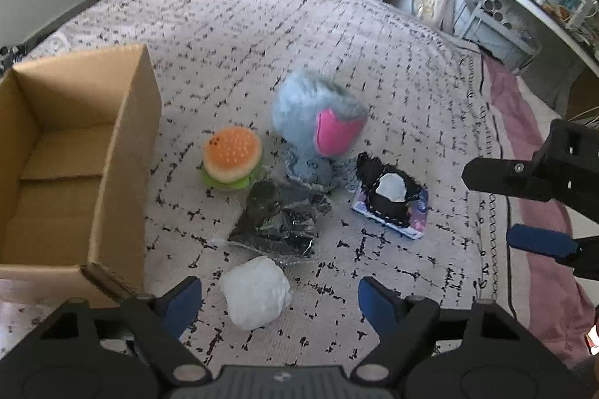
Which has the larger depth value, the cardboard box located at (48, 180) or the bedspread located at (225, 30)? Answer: the bedspread
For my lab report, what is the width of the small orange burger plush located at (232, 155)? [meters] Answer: 0.046 m
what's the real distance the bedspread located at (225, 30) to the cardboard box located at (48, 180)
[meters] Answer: 0.319 m
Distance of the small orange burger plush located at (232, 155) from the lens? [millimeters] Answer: 243 mm
